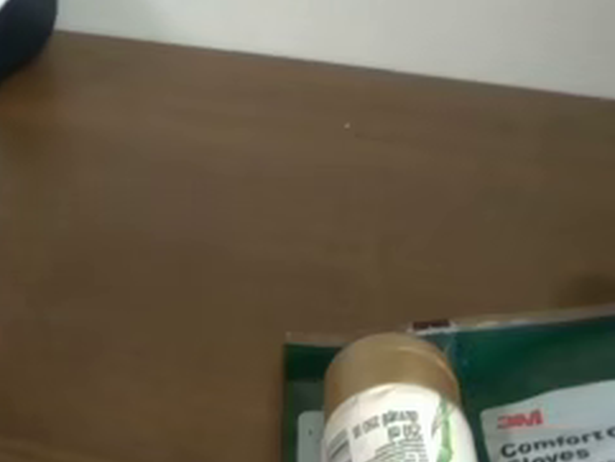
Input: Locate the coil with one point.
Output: There isn't a coil in this view.
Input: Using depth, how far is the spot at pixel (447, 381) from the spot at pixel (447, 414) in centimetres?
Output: 1.9 centimetres
